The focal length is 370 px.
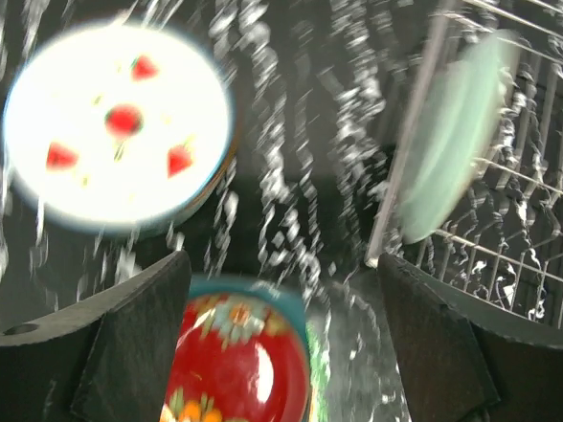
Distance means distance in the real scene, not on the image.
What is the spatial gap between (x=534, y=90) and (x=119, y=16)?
569 mm

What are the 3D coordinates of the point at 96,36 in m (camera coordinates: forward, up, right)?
(0.376, 0.174, -0.185)

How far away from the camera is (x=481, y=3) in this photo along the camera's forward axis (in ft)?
1.79

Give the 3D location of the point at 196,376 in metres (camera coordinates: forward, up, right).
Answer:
(0.330, -0.147, -0.075)

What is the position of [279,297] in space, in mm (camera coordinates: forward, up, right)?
(349, -81, -2)

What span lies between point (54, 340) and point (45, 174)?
330 mm

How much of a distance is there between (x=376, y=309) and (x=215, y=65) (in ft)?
1.14

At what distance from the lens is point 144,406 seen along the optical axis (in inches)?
3.95

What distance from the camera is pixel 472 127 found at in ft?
0.88

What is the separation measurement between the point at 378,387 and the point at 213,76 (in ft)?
1.22

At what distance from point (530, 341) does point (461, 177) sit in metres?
0.23

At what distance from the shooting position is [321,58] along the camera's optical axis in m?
0.48

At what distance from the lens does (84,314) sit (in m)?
0.09

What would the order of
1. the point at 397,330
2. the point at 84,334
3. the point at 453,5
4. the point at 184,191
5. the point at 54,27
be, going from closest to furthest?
the point at 84,334 → the point at 397,330 → the point at 184,191 → the point at 54,27 → the point at 453,5

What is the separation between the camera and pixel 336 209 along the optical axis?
43.8 cm

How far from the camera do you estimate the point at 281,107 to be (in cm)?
45.9

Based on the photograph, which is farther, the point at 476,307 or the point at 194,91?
the point at 194,91

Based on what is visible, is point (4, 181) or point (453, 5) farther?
point (453, 5)

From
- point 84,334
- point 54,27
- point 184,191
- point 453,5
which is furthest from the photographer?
point 453,5

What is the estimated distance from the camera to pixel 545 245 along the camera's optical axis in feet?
1.53

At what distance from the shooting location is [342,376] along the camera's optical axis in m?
0.39

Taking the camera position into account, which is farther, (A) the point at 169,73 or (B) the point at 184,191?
(A) the point at 169,73

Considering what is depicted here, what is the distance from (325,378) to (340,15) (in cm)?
45.9
